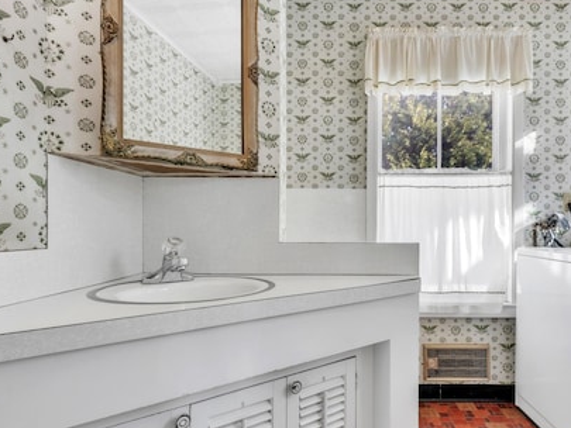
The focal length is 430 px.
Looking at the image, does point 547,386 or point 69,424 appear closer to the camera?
point 69,424

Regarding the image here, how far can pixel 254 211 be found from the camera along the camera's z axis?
5.64 ft

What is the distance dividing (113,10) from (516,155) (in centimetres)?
229

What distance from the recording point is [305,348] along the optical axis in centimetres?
118

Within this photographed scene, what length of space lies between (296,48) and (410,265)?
1836 mm

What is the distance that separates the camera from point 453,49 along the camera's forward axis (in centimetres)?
261

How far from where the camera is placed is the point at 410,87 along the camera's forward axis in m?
2.63

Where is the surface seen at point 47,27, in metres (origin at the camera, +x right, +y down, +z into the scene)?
(-0.71, -0.56, 1.45)

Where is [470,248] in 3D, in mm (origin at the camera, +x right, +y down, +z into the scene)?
(1167, 217, 2553)

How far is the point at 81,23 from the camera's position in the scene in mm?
1523

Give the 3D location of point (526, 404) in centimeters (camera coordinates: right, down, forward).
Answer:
(142, 113, 228)

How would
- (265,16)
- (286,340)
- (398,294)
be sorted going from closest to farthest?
(286,340) → (398,294) → (265,16)

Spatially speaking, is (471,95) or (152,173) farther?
(471,95)

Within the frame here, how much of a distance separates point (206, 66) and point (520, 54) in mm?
2001

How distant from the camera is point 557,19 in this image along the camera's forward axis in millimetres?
2598

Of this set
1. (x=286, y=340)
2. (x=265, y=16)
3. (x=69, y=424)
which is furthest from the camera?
(x=265, y=16)

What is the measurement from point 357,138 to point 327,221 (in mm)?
565

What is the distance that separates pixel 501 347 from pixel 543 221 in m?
0.85

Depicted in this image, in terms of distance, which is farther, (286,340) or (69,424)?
(286,340)

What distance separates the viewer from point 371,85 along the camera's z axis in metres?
2.64

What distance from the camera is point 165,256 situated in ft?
5.06

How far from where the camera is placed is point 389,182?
8.71 feet

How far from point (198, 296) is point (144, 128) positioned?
58 centimetres
